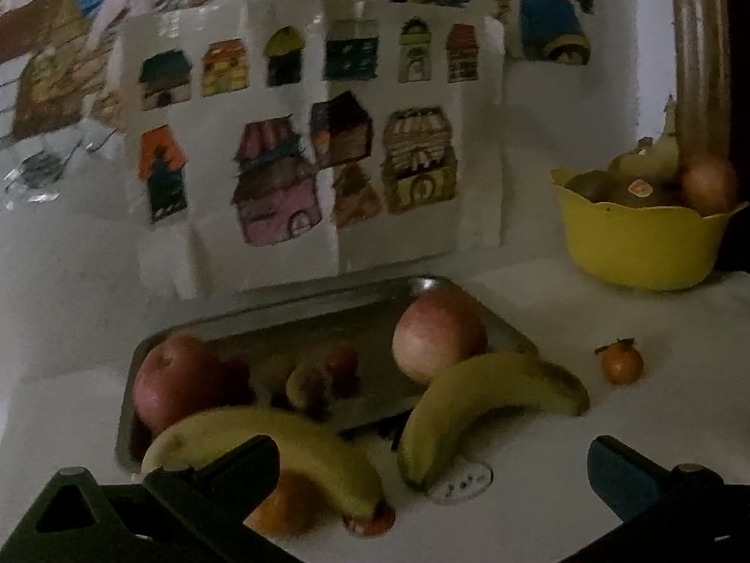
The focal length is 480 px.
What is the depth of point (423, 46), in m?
0.41
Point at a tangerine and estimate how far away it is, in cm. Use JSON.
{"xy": [618, 362], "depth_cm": 32.1}
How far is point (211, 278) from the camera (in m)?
0.40
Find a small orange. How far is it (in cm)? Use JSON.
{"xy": [284, 507], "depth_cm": 21.2}
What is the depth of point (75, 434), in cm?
28.7
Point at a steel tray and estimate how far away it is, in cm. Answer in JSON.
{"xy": [326, 309], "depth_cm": 45.1}
